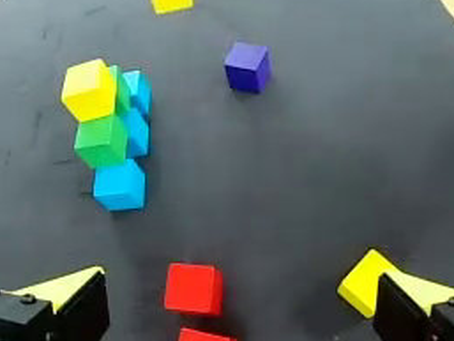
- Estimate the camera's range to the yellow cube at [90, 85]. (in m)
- It's about 0.242 m away.
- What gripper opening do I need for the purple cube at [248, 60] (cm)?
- Around 3.8 cm across.
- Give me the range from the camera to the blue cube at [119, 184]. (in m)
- About 0.266 m.
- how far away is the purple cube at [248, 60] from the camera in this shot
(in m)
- 0.313 m from the camera.
